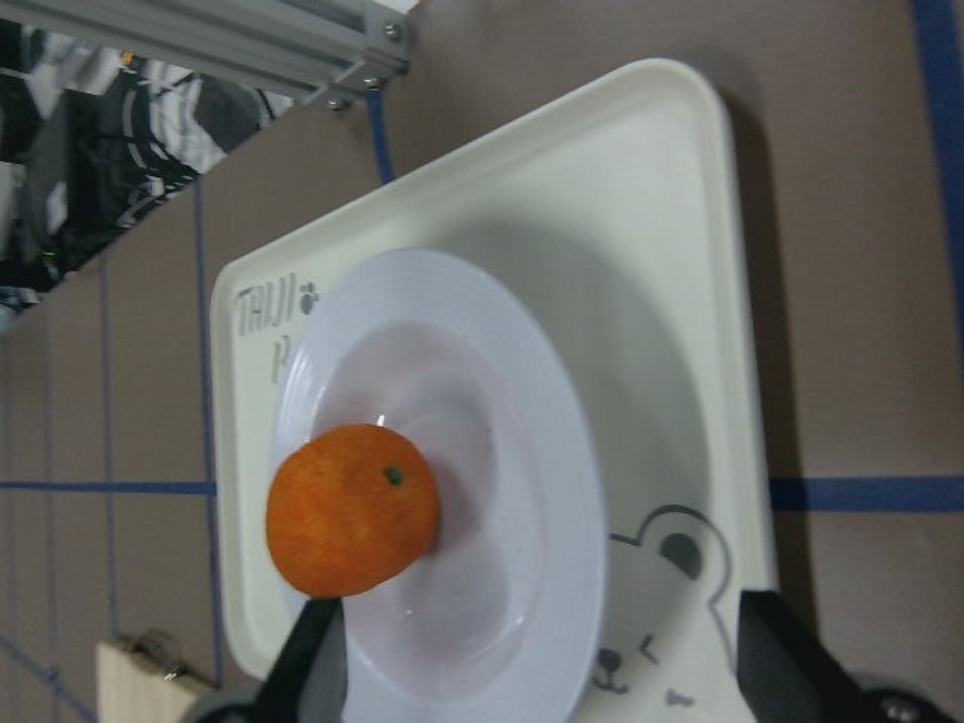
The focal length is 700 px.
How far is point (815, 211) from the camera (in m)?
0.215
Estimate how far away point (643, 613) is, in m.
0.248
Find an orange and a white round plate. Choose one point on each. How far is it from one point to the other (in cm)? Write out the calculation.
Orange: pixel (353, 500), depth ~ 27.1 cm
White round plate: pixel (419, 347), depth ~ 29.2 cm
Gap in the image plane ~ 6.5 cm
Depth gap = 29.2 - 27.1 = 2.1 cm
Total distance = sqrt(gap in the image plane**2 + depth gap**2) = sqrt(6.5**2 + 2.1**2) = 6.8 cm
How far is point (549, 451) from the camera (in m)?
0.224
